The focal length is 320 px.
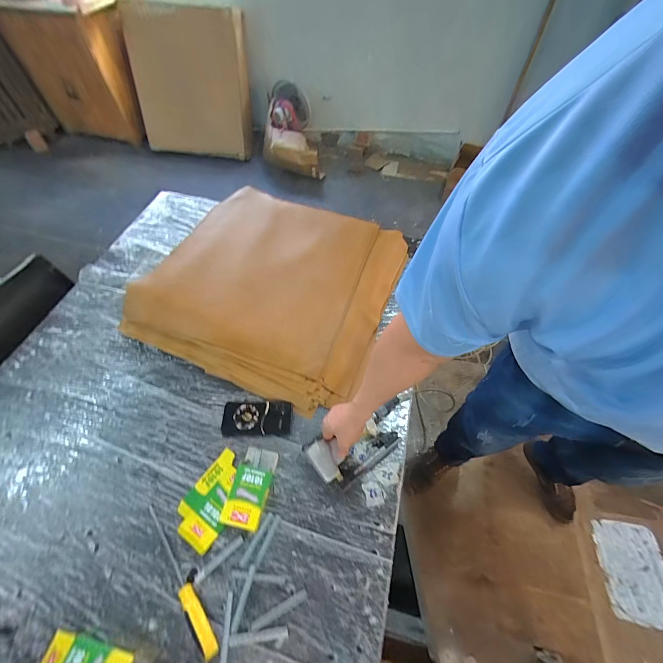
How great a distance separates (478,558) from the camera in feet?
3.360

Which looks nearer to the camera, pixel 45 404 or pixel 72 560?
pixel 72 560

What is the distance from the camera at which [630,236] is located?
0.162 meters

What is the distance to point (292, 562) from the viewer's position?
0.617 metres

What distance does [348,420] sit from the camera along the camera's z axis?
0.594m

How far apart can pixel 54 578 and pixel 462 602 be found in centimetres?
104.9

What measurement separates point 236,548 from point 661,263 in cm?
74.5

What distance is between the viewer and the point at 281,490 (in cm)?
68.6

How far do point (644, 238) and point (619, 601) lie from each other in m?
0.448

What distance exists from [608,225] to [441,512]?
46.33 inches

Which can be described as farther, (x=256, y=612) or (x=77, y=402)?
(x=77, y=402)

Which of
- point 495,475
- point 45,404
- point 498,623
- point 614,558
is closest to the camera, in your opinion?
point 614,558

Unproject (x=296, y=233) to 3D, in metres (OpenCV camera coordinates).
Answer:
(-0.118, -0.331, 1.063)

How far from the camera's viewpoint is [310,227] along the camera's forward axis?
1.064 metres

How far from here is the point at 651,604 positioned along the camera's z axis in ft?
1.187

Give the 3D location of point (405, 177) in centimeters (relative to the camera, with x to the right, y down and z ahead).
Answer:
(59.6, -123.3, 253.2)

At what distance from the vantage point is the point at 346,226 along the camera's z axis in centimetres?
104.7

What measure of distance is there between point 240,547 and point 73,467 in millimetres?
418

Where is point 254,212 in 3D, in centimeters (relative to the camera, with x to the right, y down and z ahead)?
(-25.9, -40.1, 106.0)

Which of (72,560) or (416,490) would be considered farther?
(416,490)

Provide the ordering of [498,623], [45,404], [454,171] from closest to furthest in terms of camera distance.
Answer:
[45,404] < [498,623] < [454,171]

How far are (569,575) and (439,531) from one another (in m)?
0.417

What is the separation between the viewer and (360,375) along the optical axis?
84.6 centimetres
